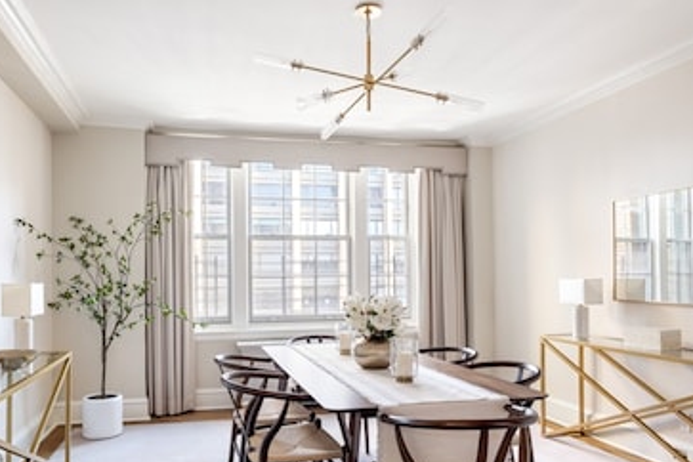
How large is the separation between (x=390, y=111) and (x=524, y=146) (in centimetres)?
140

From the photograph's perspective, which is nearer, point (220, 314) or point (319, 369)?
point (319, 369)

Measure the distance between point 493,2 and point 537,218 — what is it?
2603mm

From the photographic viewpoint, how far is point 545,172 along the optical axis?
524 cm

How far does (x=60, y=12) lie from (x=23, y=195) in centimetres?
158

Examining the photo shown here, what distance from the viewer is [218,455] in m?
3.90

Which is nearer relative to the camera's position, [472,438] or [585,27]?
[472,438]

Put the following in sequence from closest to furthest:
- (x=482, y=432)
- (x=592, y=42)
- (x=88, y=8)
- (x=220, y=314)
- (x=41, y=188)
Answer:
(x=482, y=432) < (x=88, y=8) < (x=592, y=42) < (x=41, y=188) < (x=220, y=314)

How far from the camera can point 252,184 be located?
225 inches

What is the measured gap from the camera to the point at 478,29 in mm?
3464

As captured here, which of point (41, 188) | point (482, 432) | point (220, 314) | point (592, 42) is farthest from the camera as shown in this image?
point (220, 314)

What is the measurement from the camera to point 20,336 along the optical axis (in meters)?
3.76

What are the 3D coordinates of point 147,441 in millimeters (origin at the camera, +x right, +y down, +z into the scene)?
(-1528, 1621, 4217)

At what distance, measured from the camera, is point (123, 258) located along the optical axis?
491 cm

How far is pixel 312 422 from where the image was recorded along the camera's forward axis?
3083 millimetres

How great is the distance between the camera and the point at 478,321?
19.4ft

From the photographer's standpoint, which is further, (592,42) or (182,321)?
(182,321)

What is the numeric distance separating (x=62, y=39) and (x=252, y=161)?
2.27 metres

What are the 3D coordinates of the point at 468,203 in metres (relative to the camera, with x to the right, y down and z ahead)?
(1.23, -0.26, 6.05)

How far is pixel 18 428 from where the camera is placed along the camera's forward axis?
3798 mm

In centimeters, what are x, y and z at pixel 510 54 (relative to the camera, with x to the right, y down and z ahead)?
(103, -110, 386)

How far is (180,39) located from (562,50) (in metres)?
2.35

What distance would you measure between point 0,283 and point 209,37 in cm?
205
